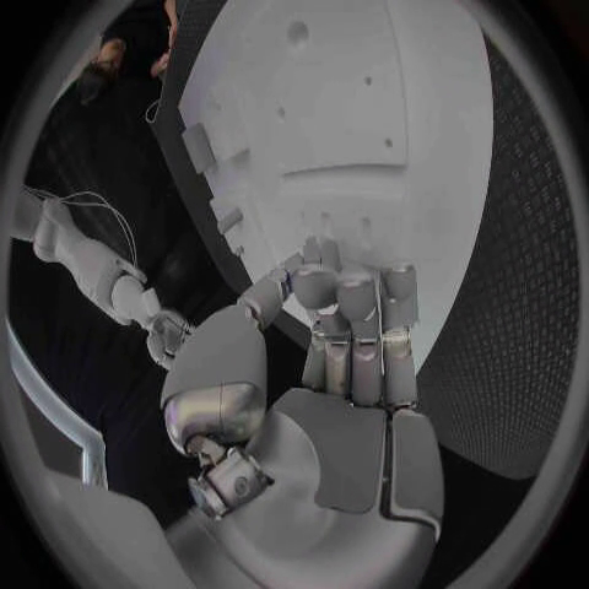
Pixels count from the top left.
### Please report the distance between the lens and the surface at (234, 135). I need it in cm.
14.2 cm

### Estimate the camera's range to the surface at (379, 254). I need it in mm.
120 mm

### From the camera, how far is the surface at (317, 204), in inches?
5.2 in

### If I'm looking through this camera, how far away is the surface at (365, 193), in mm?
102 mm

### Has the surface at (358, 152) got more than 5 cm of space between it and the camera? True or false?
true

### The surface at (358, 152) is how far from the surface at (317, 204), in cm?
5.3 cm

